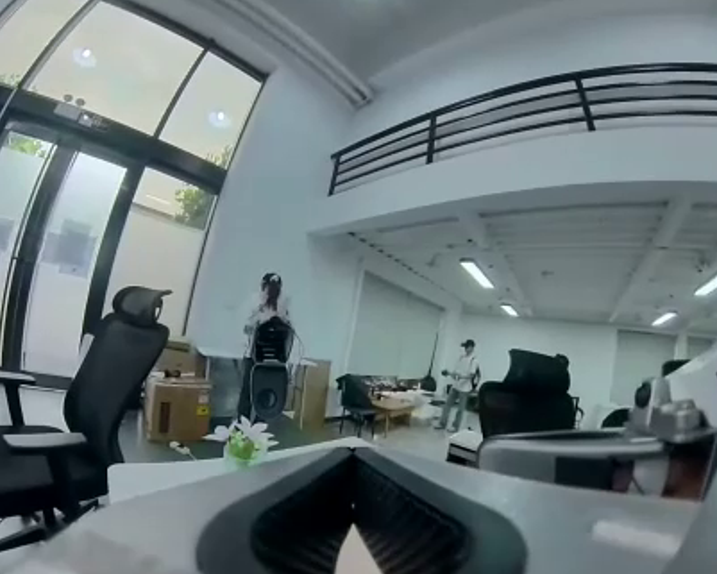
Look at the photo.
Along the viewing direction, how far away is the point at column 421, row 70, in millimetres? I'd estimate 3127 mm.
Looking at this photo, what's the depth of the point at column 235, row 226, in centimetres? Approximately 279.7 cm.
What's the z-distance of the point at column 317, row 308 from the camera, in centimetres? 354.3 cm from the camera.
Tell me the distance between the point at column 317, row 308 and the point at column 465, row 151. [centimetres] About 253.2 cm, straight-line.
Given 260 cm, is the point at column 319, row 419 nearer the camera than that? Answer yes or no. No
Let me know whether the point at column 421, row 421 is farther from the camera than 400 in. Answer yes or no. No
